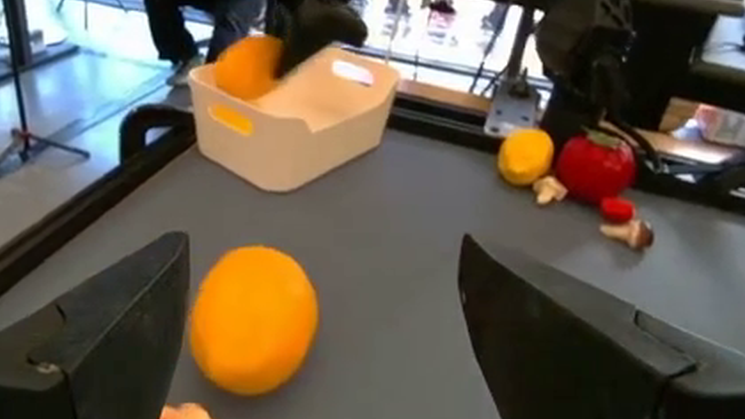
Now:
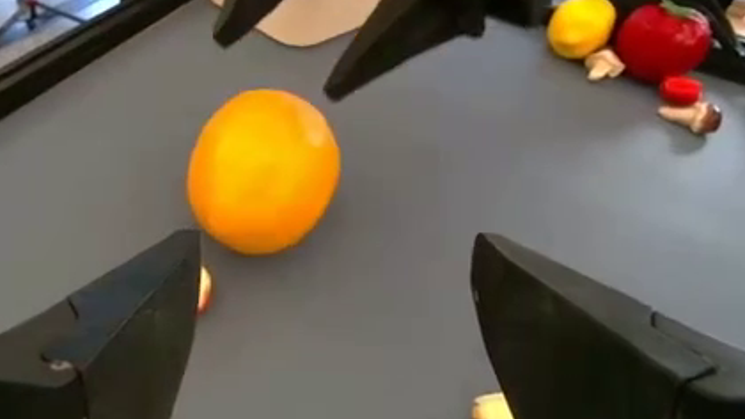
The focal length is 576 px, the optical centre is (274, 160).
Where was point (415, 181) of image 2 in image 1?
[388, 314]
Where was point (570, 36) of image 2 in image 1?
[517, 166]
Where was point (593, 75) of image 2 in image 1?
[541, 199]
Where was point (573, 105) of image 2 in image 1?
[527, 227]
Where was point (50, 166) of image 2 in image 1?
hidden
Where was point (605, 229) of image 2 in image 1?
hidden
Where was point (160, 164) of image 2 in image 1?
hidden
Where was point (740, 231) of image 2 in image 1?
hidden
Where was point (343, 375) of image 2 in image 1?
out of view
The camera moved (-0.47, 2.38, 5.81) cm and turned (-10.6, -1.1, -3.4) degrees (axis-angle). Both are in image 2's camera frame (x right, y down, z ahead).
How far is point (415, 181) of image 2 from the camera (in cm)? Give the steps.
In image 1: (388, 314)
Lens distortion: small
With the camera's turn undone = (388, 314) rotated by (10.6, 1.1, 3.4) degrees = (390, 211)
Disparity in y = 211 - 181 = 30 px
Pixels from centre = 211 - 160 = 51 px
Depth = (focal length * move down - pixels from centre * move ahead) / disparity = (576 * 2.38 - 51 * 5.81) / 30 = (1370.88 - 296.31) / 30 = 1074.57 / 30 = 35.8 cm
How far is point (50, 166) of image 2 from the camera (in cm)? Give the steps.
In image 1: hidden, so can't triangulate
Depth by eye ≈ 33.2 cm
